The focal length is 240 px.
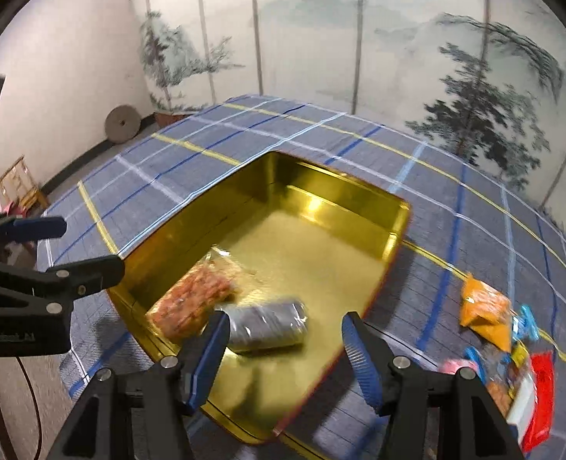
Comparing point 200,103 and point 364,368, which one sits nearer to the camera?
point 364,368

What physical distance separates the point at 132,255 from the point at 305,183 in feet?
0.665

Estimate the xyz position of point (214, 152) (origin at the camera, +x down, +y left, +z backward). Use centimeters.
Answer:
(-13.8, 11.9, -39.1)

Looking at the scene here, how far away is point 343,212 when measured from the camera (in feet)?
0.874

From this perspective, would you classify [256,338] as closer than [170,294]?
Yes

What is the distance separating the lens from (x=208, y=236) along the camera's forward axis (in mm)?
244

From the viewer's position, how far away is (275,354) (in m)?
0.164

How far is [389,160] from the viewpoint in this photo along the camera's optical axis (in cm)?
36.6

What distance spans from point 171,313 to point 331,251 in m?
0.159

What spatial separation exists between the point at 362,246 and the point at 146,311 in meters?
0.221

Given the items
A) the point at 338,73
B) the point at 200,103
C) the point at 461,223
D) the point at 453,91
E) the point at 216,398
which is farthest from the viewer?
the point at 200,103

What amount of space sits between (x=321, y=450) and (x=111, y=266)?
0.177m

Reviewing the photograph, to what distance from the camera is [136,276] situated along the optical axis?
18.4 centimetres

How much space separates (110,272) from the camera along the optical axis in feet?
0.342

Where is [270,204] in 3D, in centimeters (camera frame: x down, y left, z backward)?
(-3.0, 1.4, -28.3)

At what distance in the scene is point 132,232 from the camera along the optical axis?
0.262 m

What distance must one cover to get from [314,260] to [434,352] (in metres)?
0.143

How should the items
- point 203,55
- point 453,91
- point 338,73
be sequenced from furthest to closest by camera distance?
point 203,55 > point 338,73 > point 453,91

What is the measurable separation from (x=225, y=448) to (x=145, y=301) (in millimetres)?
149

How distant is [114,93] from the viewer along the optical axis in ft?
6.256

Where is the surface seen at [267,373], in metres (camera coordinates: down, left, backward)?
(0.106, 0.012, -0.153)

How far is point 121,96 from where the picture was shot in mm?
2008

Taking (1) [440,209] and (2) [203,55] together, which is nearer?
(1) [440,209]
